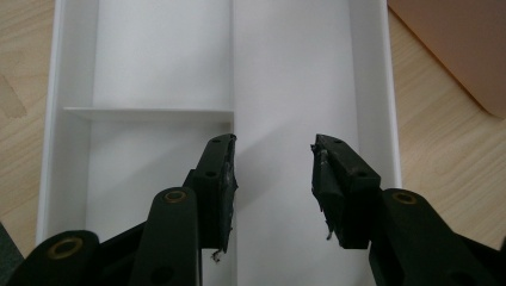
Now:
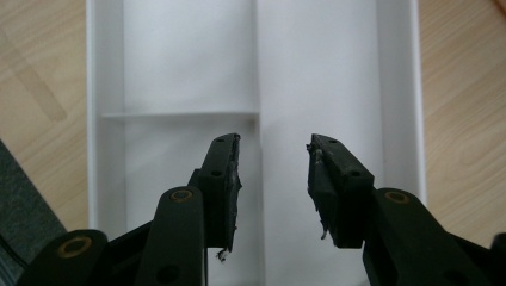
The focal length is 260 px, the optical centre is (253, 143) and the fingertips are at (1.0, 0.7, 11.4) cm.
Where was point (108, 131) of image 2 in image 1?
[70, 126]
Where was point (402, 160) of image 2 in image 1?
[379, 166]
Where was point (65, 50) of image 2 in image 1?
[31, 44]
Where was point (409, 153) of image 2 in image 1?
[386, 158]
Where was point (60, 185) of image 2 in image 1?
[10, 189]
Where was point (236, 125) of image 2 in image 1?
[210, 127]
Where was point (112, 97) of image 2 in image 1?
[79, 91]
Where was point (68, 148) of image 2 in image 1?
[24, 147]
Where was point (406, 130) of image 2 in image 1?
[381, 136]
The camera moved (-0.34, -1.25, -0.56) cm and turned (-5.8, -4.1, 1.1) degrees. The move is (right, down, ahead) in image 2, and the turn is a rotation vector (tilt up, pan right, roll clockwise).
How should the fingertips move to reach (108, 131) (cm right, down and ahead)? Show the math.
Same point in image 1: (70, 126)
Lens distortion: small
Without the rotation = (70, 126) rotated by (5.8, 4.1, -1.1) degrees = (94, 104)
Shift in y = 104 − 131 = -27 px
Pixels from centre = 104 − 143 = -39 px
Depth = (focal length × move down − pixels from centre × move ahead) ÷ shift = (260 × (-1.25) − (-39) × (-0.56)) ÷ (-27) = (-325 − 21.84) ÷ (-27) = -346.84 ÷ (-27) = 12.8 cm
Right of the camera = (x − centre x) × depth ÷ focal length = (108 − 253) × 12.8 ÷ 260 = -7.1 cm
Down from the camera = (y − centre y) × depth ÷ focal length = (131 − 143) × 12.8 ÷ 260 = -0.6 cm
Offset = (right, down, depth) − fingertips = (-7.1, -0.6, 12.8) − (1.0, 0.7, 11.4) = (-8.1, -1.3, 1.4) cm
Between the fingers? no
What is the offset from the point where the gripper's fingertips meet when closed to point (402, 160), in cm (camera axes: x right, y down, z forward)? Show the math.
Same point in image 1: (379, 166)
Lens distortion: small
Without the rotation = (379, 166) rotated by (5.8, 4.1, -1.1) degrees = (403, 137)
Shift in y = 137 − 160 = -23 px
Pixels from centre = 137 − 143 = -6 px
Depth = (focal length × move down − pixels from centre × move ahead) ÷ shift = (260 × (-1.25) − (-6) × (-0.56)) ÷ (-23) = (-325 − 3.36) ÷ (-23) = -328.36 ÷ (-23) = 14.3 cm
Right of the camera = (x − centre x) × depth ÷ focal length = (402 − 253) × 14.3 ÷ 260 = 8.2 cm
Down from the camera = (y − centre y) × depth ÷ focal length = (160 − 143) × 14.3 ÷ 260 = 0.9 cm
Offset = (right, down, depth) − fingertips = (8.2, 0.9, 14.3) − (1.0, 0.7, 11.4) = (7.2, 0.2, 2.9) cm
Between the fingers? no
